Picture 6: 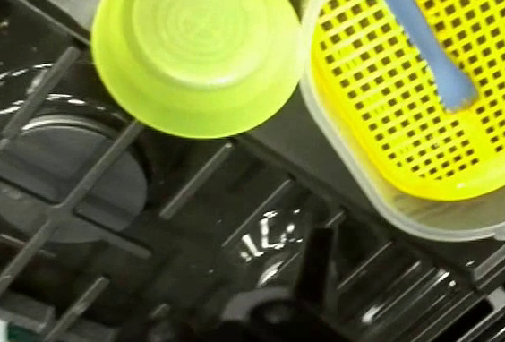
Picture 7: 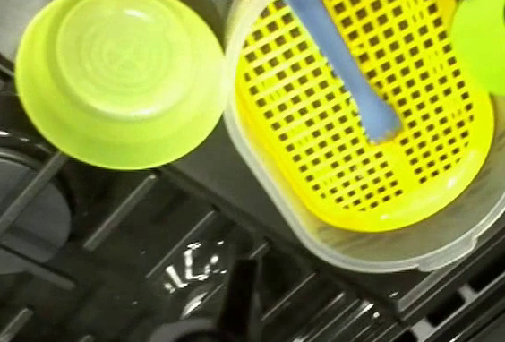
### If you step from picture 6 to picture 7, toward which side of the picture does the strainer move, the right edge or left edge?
left edge

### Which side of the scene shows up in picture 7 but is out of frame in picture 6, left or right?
right

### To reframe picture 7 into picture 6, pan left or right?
left

